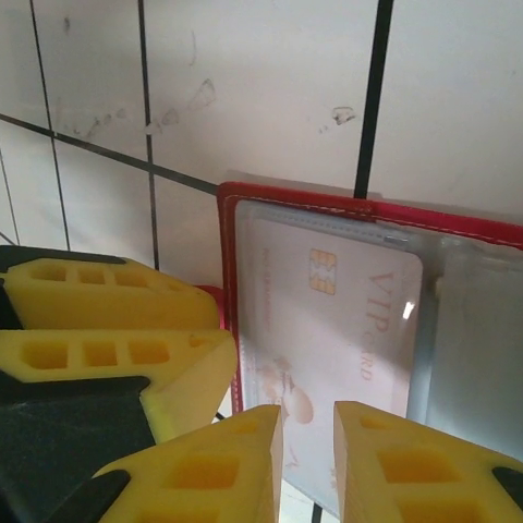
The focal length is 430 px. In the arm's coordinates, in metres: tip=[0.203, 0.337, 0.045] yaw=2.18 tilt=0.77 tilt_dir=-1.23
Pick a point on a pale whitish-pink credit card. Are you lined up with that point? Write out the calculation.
Pale whitish-pink credit card: pixel (328, 300)
Spot straight below the gripper: (375, 377)
Gap right in the picture ≈ -0.015 m
Gap up in the picture ≈ 0.018 m
Picture right, in the arm's axes = (cos(yaw), sin(yaw)) = (cos(2.18), sin(2.18)) = (-0.572, 0.820)
Picture up, in the arm's axes = (-sin(yaw), cos(yaw)) = (-0.820, -0.572)
Move = gap right × picture right + gap up × picture up = -0.015 × (-0.572, 0.820) + 0.018 × (-0.820, -0.572) = (-0.006, -0.023) m
New position = tip + move = (0.203, 0.337) + (-0.006, -0.023) = (0.197, 0.314) m
Length of the move = √((-0.006)² + (-0.023)²) = 0.024 m
Lined up (within 0.02 m)? 0.024 ≥ 0.02, so no
